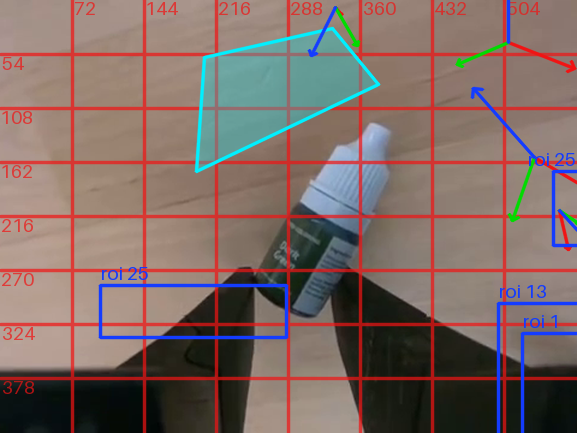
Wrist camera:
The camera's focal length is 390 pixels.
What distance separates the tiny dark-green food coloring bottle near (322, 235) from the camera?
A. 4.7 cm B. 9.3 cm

B.

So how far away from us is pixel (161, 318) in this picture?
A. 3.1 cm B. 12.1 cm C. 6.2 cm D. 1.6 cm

B.

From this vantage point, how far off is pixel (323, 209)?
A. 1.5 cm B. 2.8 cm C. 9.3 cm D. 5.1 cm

C.

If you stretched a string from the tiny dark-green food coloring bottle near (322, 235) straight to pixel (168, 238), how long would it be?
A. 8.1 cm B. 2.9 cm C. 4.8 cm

C.

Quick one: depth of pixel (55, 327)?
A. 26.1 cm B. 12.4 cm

B.

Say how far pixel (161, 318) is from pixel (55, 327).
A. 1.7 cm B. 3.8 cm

B.

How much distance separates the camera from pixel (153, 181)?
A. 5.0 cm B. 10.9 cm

B.

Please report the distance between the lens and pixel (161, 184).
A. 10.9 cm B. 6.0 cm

A.

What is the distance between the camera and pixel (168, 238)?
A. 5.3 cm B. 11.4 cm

B.

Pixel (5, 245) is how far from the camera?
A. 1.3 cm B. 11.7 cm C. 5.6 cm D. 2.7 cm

B.

